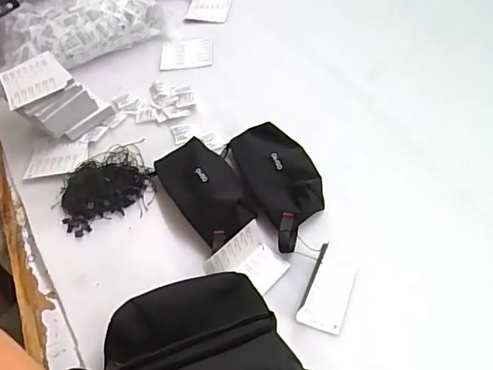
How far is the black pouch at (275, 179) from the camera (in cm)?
65.3
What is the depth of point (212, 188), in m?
0.62
